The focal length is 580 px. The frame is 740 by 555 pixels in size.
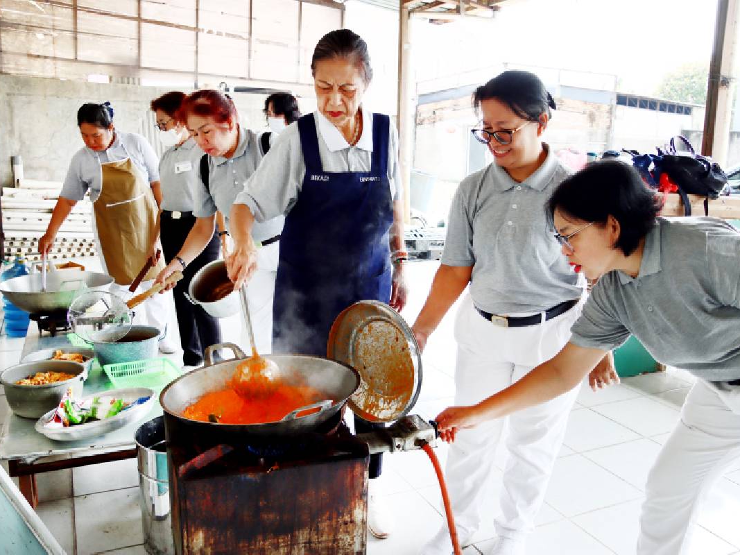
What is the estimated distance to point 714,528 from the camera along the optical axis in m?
2.58

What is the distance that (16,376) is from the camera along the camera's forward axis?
2.49m

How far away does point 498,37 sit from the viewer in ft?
37.7

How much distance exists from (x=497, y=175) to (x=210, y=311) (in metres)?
1.33

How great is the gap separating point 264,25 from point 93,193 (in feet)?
24.0

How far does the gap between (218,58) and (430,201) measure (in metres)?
4.61

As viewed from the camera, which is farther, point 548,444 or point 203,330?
point 203,330

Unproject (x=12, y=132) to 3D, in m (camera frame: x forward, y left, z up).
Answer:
(9.04, 5.54, 2.24)

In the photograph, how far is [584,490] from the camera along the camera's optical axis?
2.88 meters

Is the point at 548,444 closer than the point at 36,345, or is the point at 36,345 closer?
the point at 548,444

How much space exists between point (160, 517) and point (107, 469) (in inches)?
37.1

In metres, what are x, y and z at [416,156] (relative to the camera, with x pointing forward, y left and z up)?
(14.59, -1.17, 3.05)

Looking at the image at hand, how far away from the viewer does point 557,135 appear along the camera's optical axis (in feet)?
41.4

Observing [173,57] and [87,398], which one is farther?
[173,57]

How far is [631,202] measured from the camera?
58.0 inches

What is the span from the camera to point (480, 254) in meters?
2.09

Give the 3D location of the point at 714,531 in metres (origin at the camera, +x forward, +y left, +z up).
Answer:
(2.56, -1.53, -1.13)

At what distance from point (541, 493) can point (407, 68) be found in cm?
655

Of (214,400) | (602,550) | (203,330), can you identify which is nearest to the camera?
(214,400)

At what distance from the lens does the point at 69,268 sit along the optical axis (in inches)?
161

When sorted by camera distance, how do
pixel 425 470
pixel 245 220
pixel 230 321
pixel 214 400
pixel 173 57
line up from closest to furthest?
pixel 214 400
pixel 245 220
pixel 425 470
pixel 230 321
pixel 173 57

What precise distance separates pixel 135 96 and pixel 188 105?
816 centimetres

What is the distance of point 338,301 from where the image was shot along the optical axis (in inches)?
89.9
